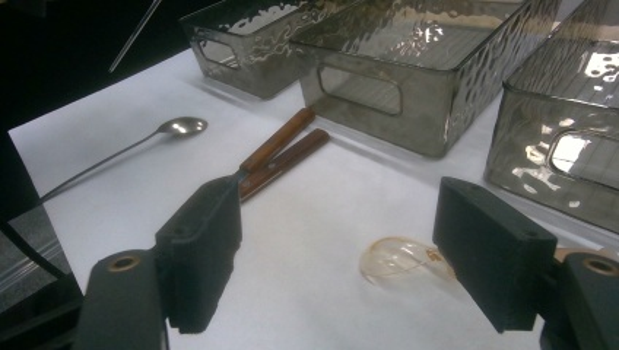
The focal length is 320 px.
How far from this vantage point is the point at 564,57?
25.5cm

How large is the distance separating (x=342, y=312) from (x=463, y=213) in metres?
0.117

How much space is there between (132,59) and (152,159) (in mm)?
711

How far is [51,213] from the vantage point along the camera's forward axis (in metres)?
0.289

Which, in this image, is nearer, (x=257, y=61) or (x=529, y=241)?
(x=529, y=241)

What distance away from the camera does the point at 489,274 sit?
0.076m

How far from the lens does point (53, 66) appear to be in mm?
808

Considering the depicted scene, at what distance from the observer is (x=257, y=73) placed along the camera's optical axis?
13.59 inches

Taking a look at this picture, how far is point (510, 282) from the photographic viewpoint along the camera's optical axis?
0.228ft

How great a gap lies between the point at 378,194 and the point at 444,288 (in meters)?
0.080

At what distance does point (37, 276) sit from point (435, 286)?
1.350 metres

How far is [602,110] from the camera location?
0.149 m

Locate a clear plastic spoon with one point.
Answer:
(397, 261)

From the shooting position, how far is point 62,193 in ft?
1.015

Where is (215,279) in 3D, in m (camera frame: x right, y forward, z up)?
(-0.022, 0.075, -0.025)

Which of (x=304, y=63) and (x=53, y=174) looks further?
(x=53, y=174)

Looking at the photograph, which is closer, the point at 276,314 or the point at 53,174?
the point at 276,314

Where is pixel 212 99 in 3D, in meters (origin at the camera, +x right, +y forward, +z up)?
(-0.120, 0.392, 0.093)
